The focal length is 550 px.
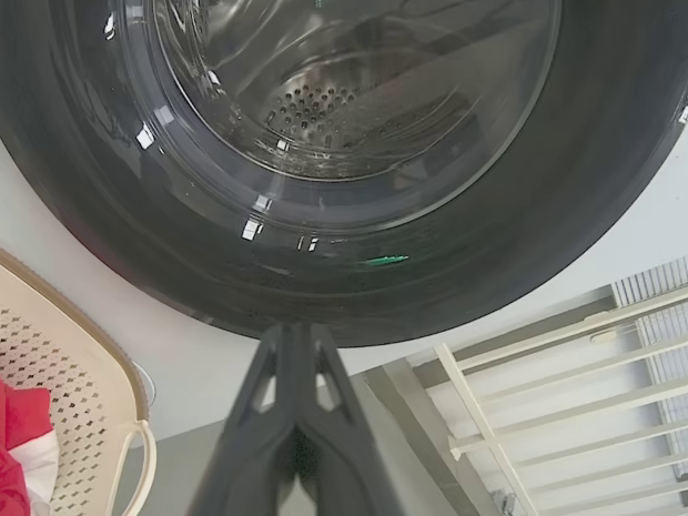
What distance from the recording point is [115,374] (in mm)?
522

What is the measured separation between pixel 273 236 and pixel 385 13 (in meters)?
0.192

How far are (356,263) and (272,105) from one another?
14.5 centimetres

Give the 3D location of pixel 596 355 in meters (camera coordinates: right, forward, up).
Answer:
(0.707, 1.584, -0.277)

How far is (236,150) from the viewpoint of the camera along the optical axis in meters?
0.447

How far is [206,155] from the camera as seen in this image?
1.448ft

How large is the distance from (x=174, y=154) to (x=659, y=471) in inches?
77.95

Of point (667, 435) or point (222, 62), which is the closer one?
point (222, 62)

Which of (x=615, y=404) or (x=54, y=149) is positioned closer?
(x=54, y=149)

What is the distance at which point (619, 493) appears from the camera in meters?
1.900

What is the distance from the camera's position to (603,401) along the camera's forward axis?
5.437ft

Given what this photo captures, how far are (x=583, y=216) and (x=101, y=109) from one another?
1.172 feet

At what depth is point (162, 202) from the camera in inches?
16.30

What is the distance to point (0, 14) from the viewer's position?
0.326 meters

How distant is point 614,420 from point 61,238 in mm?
1707

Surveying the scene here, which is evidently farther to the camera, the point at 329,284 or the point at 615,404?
the point at 615,404

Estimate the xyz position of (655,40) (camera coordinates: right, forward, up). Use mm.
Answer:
(188, 338, 132)

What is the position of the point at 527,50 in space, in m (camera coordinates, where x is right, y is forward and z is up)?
(0.122, 0.368, 0.138)

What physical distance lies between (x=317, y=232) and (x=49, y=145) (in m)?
0.217

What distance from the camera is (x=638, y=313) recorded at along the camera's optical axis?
4.884 ft

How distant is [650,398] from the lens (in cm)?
162.3
